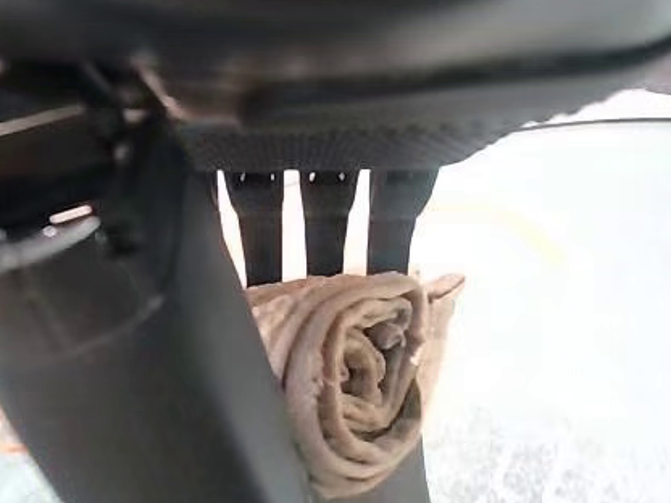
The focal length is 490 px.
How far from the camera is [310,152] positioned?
75 mm

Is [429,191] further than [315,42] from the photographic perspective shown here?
Yes

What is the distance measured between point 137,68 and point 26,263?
23 millimetres

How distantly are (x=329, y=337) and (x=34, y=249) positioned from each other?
0.057 metres

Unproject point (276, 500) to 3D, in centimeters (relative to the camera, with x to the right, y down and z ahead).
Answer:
(-0.9, 3.8, 7.1)

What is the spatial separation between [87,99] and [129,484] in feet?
0.158

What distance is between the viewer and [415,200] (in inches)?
4.60

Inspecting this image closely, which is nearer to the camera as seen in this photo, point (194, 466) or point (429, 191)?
point (194, 466)

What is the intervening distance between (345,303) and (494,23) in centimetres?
5.8

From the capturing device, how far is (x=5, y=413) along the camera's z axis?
5.5 centimetres

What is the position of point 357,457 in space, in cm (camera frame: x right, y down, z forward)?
(0.5, 4.2, 9.6)

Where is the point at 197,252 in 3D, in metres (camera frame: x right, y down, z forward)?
(-0.017, 0.000, 0.059)

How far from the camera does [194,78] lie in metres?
0.052

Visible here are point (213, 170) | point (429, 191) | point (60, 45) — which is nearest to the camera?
point (60, 45)

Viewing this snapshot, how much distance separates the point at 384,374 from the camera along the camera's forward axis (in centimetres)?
10.6

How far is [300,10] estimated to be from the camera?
4.7 cm

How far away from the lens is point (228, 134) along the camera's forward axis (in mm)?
68

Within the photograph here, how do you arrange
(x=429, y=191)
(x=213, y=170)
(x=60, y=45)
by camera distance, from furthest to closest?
(x=429, y=191)
(x=213, y=170)
(x=60, y=45)

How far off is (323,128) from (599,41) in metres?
0.029

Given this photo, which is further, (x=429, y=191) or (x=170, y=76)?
(x=429, y=191)

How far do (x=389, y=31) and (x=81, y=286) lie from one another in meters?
0.040

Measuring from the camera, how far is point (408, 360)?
11.0 cm

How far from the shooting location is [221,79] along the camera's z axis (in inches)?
2.05
